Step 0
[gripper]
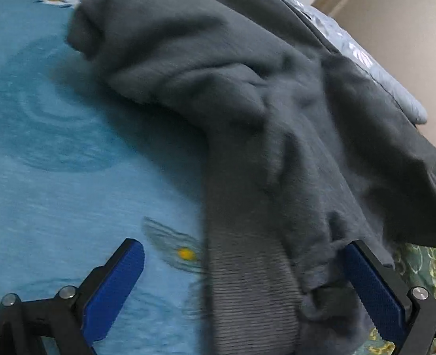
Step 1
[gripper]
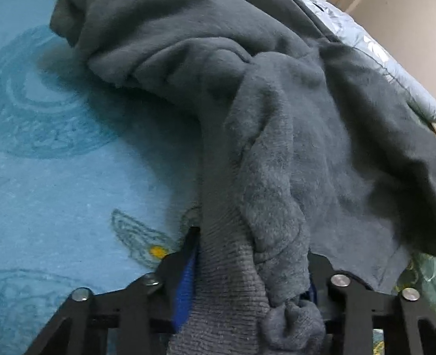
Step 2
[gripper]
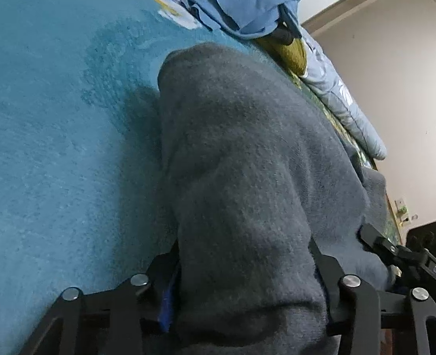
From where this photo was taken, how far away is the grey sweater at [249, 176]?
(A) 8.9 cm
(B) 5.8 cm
(A) 8.9 cm

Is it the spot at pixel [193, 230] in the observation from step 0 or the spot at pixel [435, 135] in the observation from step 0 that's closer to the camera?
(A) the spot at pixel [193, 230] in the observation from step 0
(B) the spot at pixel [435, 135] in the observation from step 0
(A) the spot at pixel [193, 230] in the observation from step 0

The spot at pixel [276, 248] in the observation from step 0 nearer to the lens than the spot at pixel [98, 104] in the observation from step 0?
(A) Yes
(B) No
(A) Yes

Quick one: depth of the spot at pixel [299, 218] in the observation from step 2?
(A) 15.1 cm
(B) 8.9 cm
(B) 8.9 cm

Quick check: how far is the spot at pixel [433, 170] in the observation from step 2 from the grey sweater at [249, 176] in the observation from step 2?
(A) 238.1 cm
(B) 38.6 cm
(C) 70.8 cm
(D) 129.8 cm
(A) 238.1 cm

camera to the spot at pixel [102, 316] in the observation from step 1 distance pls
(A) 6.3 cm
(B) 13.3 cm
(A) 6.3 cm

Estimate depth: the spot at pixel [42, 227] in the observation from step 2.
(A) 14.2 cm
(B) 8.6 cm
(B) 8.6 cm

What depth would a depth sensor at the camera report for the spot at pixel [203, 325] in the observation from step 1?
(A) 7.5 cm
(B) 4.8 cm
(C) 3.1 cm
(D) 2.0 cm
(A) 7.5 cm

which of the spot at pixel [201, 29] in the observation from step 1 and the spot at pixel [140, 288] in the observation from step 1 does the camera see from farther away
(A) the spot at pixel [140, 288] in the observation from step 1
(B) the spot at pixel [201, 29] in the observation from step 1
(B) the spot at pixel [201, 29] in the observation from step 1

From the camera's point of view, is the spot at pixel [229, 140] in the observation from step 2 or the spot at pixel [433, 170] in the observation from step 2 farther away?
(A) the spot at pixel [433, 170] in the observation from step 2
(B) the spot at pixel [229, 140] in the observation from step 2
(A) the spot at pixel [433, 170] in the observation from step 2

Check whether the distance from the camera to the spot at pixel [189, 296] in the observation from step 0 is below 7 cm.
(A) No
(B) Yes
(A) No

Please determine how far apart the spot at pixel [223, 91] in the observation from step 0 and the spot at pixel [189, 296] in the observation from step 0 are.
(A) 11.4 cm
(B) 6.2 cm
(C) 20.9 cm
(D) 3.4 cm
(A) 11.4 cm

